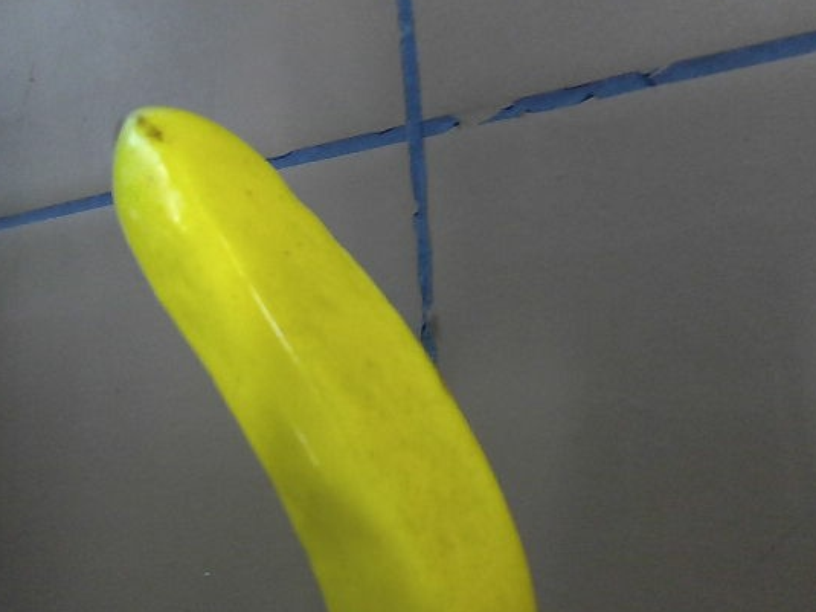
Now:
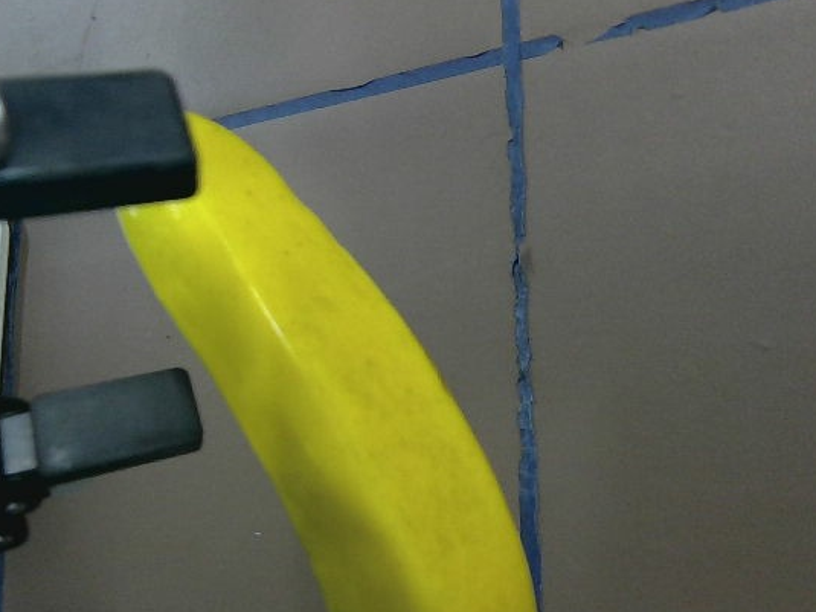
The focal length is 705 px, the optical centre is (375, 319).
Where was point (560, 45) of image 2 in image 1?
[457, 124]
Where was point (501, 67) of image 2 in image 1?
[405, 144]
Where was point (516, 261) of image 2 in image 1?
[424, 327]
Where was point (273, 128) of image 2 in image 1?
hidden
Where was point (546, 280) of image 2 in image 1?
[451, 344]
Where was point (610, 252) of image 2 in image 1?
[505, 320]
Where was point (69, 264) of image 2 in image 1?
[22, 319]
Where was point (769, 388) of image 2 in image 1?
[641, 445]
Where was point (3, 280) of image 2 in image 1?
out of view
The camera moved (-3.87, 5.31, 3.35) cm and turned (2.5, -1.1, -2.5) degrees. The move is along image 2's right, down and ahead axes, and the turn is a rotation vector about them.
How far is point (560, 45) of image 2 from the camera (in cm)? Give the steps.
In image 1: (457, 124)
Lens distortion: small
Corrected for the turn = (457, 124) rotated by (-2.5, 1.1, 2.5) degrees = (477, 160)
Parallax in y = 160 - 45 = 115 px
Pixels from centre = 160 - 319 = -159 px
Depth = (focal length · move down - pixels from centre · move ahead) / parallax = (705 · 5.31 - (-159) · 3.35) / 115 = (3743.55 - (-532.65)) / 115 = 4276.2 / 115 = 37.2 cm
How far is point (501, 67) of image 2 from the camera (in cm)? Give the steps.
In image 1: (405, 144)
Lens distortion: small
Corrected for the turn = (405, 144) rotated by (-2.5, 1.1, 2.5) degrees = (425, 178)
Parallax in y = 178 - 67 = 111 px
Pixels from centre = 178 - 319 = -141 px
Depth = (focal length · move down - pixels from centre · move ahead) / parallax = (705 · 5.31 - (-141) · 3.35) / 111 = (3743.55 - (-472.35)) / 111 = 4215.9 / 111 = 38.0 cm
